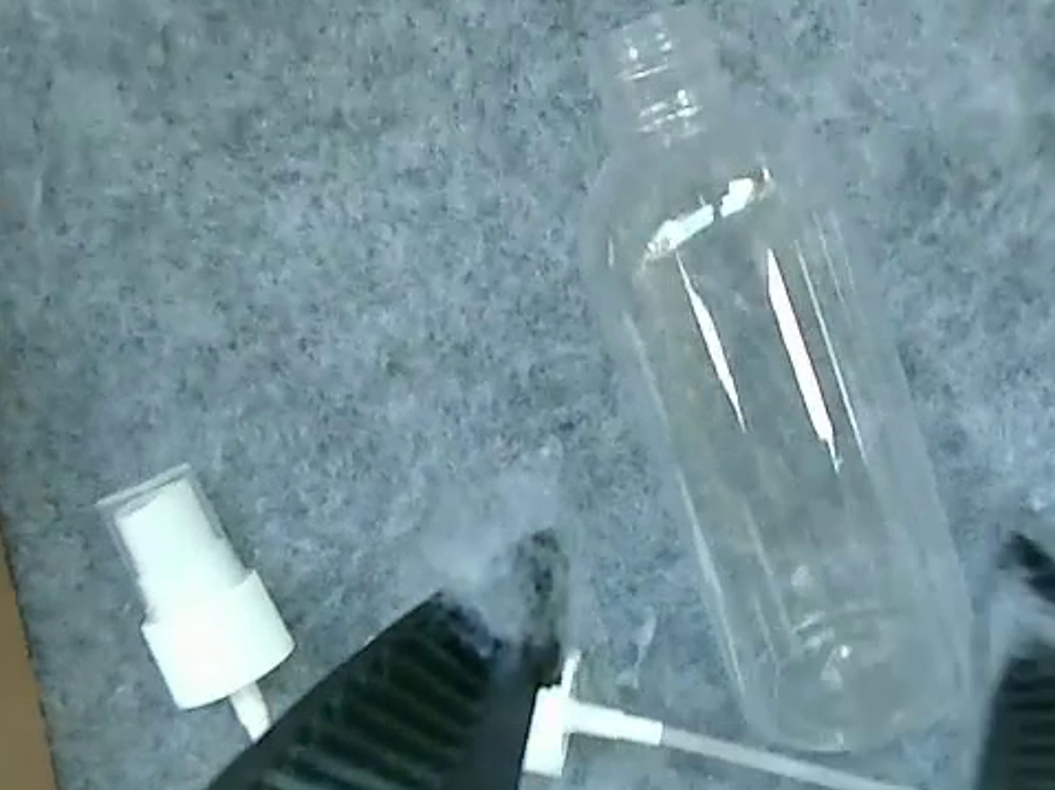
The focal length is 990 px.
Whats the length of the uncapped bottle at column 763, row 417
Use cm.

14.1

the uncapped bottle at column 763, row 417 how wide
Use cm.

4.4

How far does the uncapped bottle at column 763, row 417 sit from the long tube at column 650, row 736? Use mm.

69

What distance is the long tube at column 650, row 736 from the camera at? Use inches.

7.8

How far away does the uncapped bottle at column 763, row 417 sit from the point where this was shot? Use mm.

177

